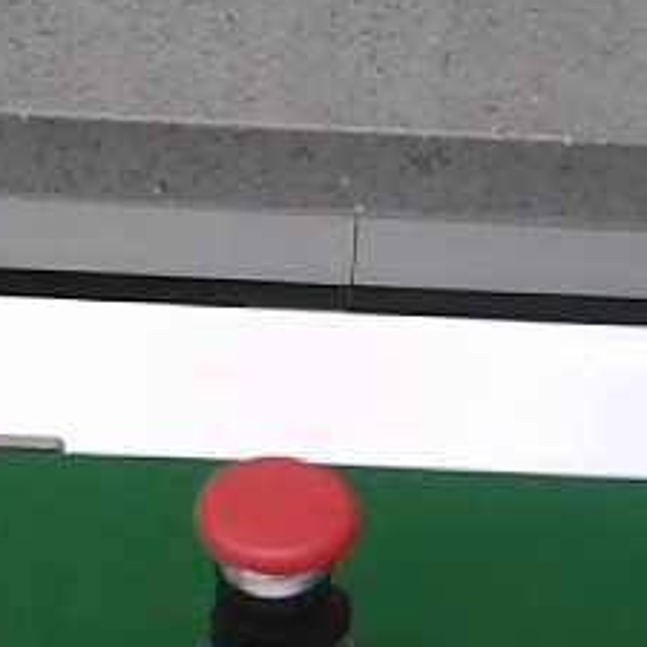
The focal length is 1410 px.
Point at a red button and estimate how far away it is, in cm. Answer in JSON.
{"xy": [274, 516], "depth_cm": 33.8}
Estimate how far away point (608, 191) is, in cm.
57.2
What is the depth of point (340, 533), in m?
0.336
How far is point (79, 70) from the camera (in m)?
0.584
